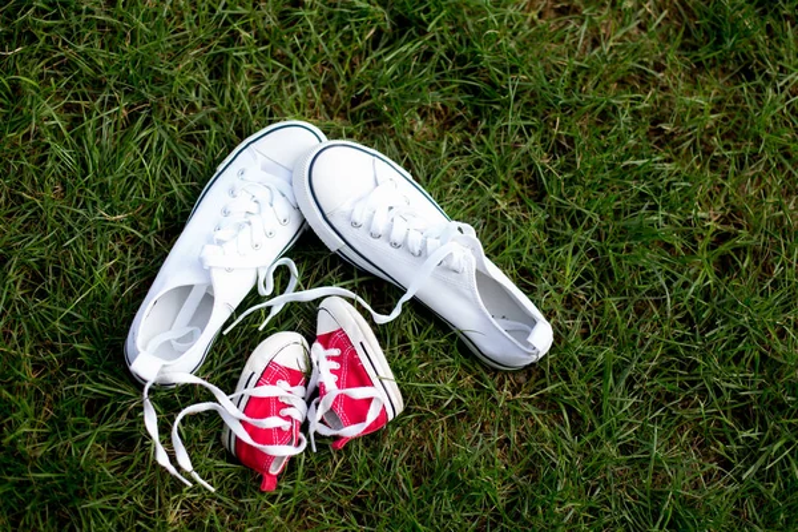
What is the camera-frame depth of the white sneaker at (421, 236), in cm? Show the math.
Edges: (297, 162), (549, 349)
Actual span across the line of sight ≈ 27.3 cm
Span in pixels = √((549 − 297)² + (349 − 162)²) = 314 px
Focal length ≈ 1210 px
Distance = focal length × actual span ÷ span in pixels = 1210 × 27.3 ÷ 314 = 105.2 cm
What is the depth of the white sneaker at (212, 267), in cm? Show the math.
Edges: (302, 120), (144, 382)
Actual span across the line of sight ≈ 26.2 cm
Span in pixels = √((302 − 144)² + (382 − 120)²) = 306 px
Distance = focal length × actual span ÷ span in pixels = 1210 × 26.2 ÷ 306 = 103.6 cm
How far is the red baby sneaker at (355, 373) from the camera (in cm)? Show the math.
Edges: (331, 296), (342, 447)
Actual span across the line of sight ≈ 13.0 cm
Span in pixels = √((342 − 331)² + (447 − 296)²) = 151 px
Distance = focal length × actual span ÷ span in pixels = 1210 × 13.0 ÷ 151 = 104.2 cm
